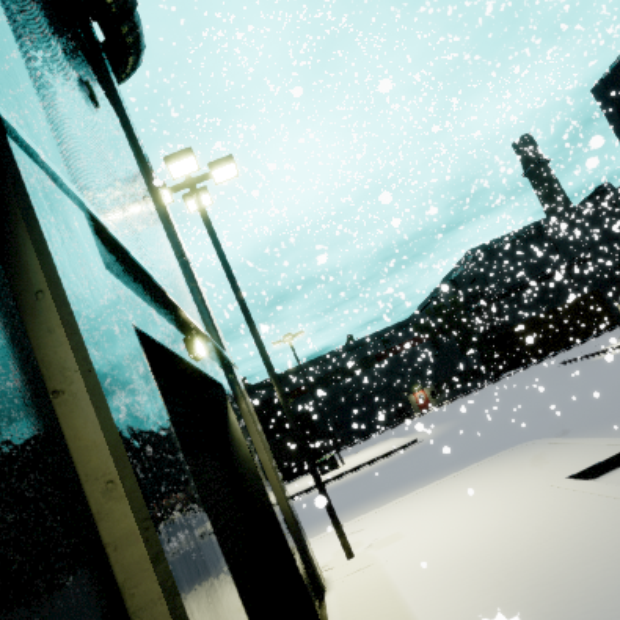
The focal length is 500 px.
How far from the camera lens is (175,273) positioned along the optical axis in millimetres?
9335

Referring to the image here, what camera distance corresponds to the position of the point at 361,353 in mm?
60104

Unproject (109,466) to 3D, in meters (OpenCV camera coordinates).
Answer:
(-0.88, 0.70, 2.16)

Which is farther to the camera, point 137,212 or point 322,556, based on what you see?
point 322,556

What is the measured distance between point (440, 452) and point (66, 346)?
22335 millimetres

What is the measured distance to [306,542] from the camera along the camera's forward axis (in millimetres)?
9662

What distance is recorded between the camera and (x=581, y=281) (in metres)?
62.6

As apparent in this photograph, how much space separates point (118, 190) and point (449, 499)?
402 inches

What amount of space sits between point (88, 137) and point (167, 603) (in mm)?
5986

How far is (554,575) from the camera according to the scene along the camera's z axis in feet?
19.9

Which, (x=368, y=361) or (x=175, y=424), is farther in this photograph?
(x=368, y=361)

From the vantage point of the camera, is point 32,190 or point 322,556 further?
point 322,556

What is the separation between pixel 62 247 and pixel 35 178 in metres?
0.42

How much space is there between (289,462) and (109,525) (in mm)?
41854

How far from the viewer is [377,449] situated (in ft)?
114

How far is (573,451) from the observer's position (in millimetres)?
11700

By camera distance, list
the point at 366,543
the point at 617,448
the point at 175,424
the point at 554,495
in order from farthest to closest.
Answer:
the point at 366,543 → the point at 617,448 → the point at 554,495 → the point at 175,424

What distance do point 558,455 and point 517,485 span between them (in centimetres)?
181

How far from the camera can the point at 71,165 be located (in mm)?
4809

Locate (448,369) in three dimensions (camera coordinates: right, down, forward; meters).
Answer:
(16.63, 7.46, 59.75)

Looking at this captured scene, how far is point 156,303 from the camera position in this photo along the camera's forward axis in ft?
18.1

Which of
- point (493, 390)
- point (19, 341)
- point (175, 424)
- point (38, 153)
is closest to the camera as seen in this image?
point (19, 341)

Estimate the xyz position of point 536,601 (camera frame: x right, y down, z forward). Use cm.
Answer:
(269, 348, 561)
